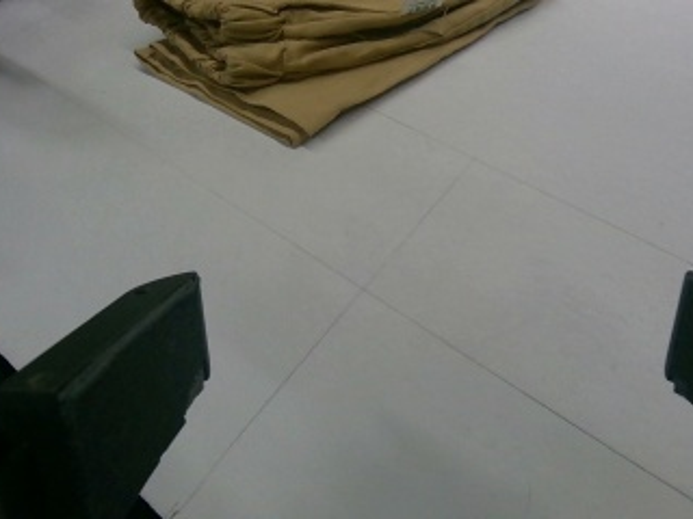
Which is nearest the camera out of point (42,342) and point (657,377)?
Answer:
point (657,377)
